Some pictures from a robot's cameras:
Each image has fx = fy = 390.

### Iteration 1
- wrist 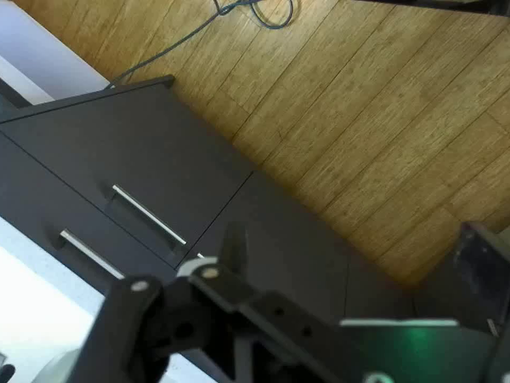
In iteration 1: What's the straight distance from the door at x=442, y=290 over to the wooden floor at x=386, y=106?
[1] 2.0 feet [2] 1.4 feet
1


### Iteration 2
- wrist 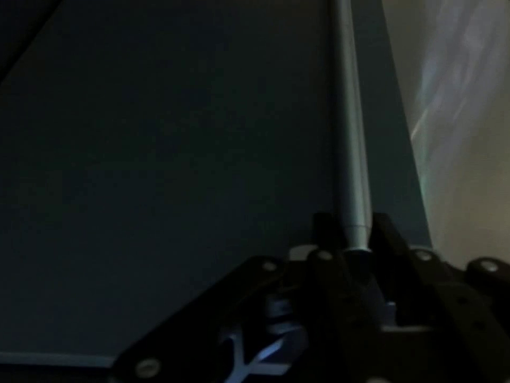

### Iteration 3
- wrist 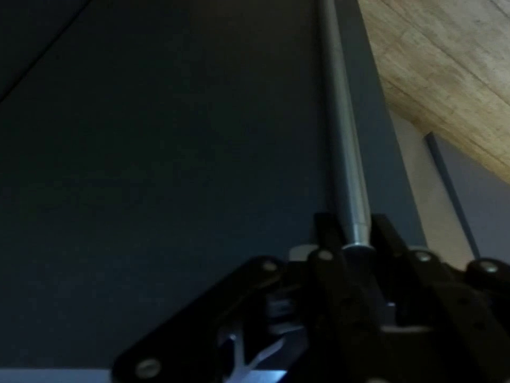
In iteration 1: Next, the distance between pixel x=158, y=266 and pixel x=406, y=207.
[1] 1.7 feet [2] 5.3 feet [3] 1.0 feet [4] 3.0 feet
4

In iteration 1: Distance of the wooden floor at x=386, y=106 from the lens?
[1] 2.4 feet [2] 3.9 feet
2

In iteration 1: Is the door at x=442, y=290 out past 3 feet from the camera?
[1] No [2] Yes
2

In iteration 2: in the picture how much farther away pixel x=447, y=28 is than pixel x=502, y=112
0.4 feet

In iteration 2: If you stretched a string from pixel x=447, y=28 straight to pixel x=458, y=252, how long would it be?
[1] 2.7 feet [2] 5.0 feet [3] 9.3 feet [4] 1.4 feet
4

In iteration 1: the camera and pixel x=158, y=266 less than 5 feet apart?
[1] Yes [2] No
1

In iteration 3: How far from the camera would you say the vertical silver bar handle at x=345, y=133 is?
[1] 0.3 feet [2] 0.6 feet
2

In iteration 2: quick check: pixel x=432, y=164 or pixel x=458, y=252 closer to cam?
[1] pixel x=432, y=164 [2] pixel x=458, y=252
2

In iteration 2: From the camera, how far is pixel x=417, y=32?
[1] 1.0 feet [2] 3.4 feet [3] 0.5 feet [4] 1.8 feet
4

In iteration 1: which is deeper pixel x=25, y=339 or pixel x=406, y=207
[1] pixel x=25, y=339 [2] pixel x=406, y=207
2

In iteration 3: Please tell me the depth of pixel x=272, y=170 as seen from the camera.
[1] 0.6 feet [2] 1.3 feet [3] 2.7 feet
1

